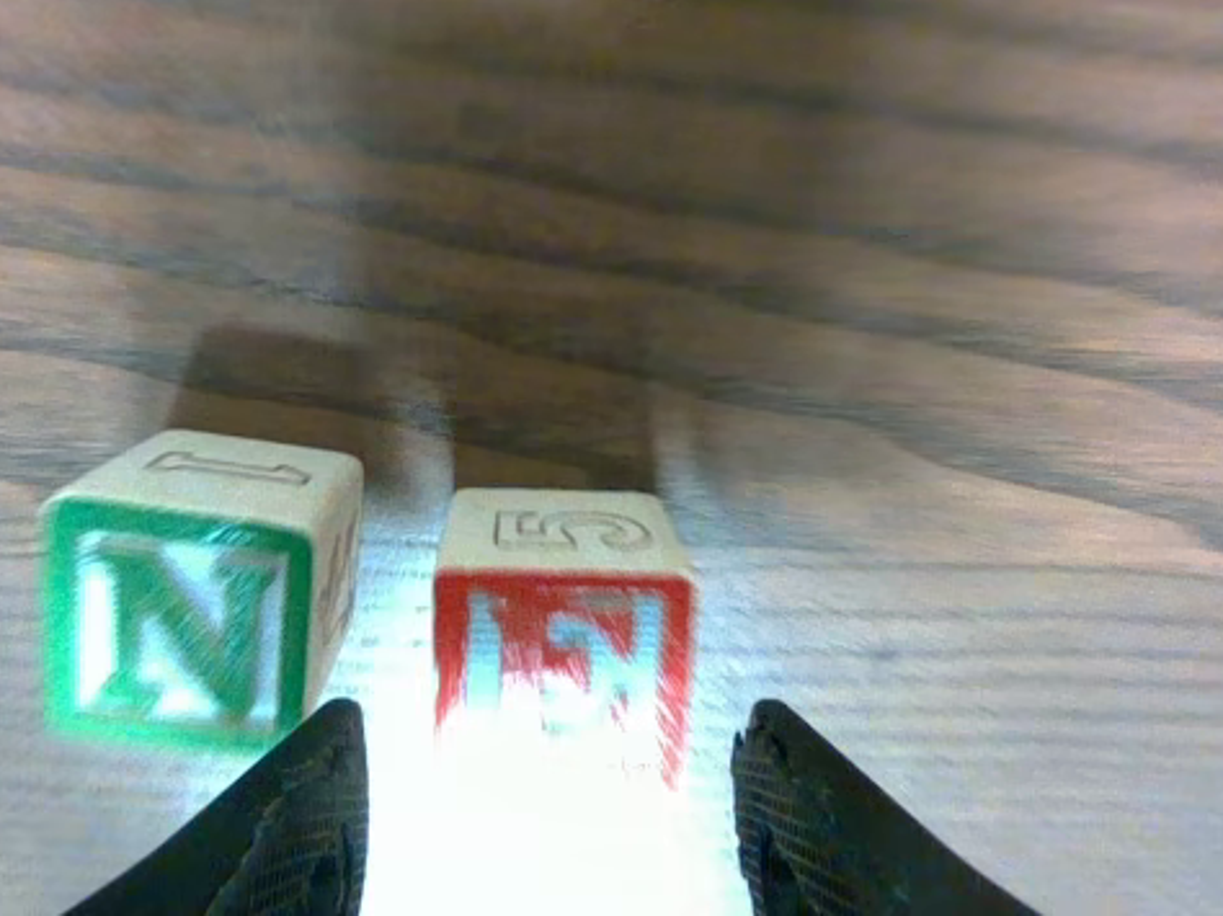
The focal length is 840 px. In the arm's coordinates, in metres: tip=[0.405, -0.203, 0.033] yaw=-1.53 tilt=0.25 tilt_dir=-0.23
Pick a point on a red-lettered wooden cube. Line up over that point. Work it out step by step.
Red-lettered wooden cube: at (566, 576)
Where the gripper would land: (534, 733)
Error right in the image ≈ 0.004 m
Error up in the image ≈ 0.019 m
Image right, in the arm's axes = (cos(yaw), sin(yaw)) = (cos(-1.53), sin(-1.53)) = (0.041, -0.999)
Image up, in the arm's axes = (-sin(yaw), cos(yaw)) = (0.999, 0.041)
Move = error right * image right + error up * image up = 0.004 * (0.041, -0.999) + 0.019 * (0.999, 0.041) = (0.019, -0.003) m
Goal = tip + move = (0.405, -0.203) + (0.019, -0.003) = (0.424, -0.206) m
Length of the move = sqrt(0.019^2 + (-0.003)^2) = 0.019 m
Lined up already (within 0.02 m)? 0.019 < 0.02, so yes
